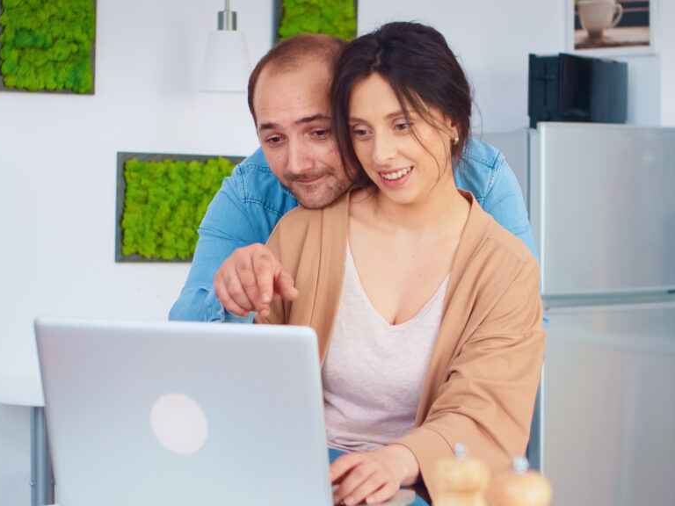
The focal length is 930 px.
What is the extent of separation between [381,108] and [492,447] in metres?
0.43

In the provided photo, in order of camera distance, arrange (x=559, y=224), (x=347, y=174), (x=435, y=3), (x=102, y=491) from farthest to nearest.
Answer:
(x=435, y=3), (x=559, y=224), (x=347, y=174), (x=102, y=491)

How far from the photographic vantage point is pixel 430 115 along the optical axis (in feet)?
3.84

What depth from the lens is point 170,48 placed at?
3.06 m

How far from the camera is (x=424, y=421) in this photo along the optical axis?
113 cm

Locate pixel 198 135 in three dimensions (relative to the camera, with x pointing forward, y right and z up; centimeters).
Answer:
(310, -47, 39)

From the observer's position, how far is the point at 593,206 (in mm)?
2954

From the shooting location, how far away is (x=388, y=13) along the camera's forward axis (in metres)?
3.36

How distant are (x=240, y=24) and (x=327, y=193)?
6.47 feet

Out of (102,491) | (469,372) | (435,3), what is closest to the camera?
(102,491)

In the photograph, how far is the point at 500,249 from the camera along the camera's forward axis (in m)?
1.19

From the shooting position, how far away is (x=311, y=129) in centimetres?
133

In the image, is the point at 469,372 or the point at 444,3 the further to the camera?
the point at 444,3

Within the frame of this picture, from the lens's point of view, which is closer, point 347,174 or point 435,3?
point 347,174

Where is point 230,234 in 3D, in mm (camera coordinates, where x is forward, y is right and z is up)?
(1599, -185, 33)

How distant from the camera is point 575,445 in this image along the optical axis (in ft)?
9.58

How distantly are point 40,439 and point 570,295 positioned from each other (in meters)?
1.68

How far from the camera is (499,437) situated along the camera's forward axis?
1071 mm

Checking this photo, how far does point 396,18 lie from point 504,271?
7.67 ft

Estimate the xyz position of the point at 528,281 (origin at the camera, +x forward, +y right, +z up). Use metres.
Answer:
(1.18, 0.24, -0.04)

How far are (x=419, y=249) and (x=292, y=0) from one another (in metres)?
2.12

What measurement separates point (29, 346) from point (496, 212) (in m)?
1.87
